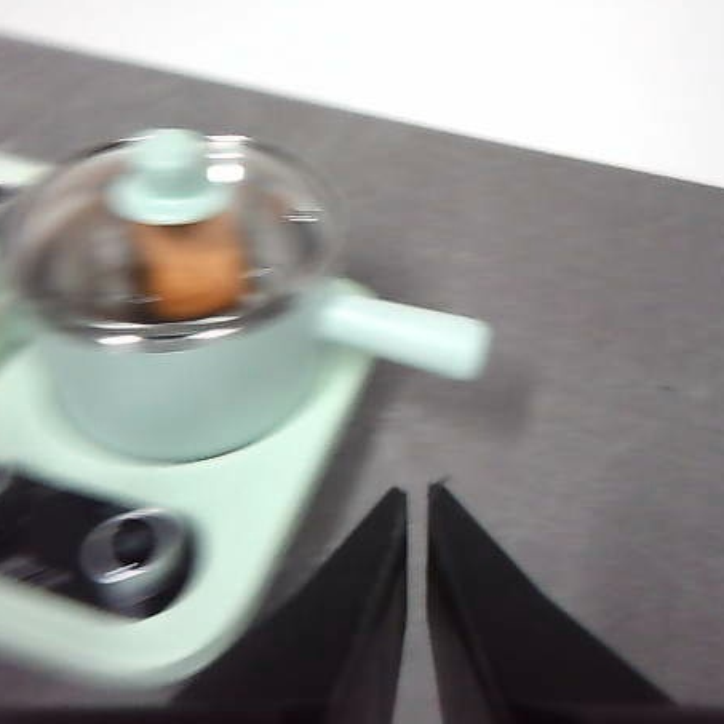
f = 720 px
Question: Before I go further, how long is the lid? A rough figure will do.
Answer: 15 centimeters

